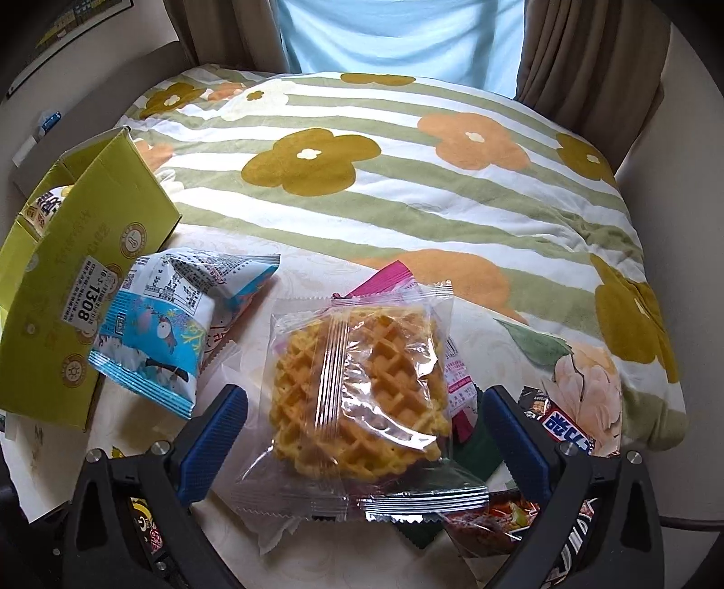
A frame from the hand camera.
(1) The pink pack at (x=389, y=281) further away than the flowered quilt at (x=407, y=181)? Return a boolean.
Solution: False
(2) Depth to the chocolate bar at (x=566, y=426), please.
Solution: 12.5 centimetres
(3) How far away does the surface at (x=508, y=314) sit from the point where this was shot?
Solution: 30.5 centimetres
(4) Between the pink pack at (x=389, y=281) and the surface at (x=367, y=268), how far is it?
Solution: 3.1 centimetres
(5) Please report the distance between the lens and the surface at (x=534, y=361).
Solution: 16.2 centimetres
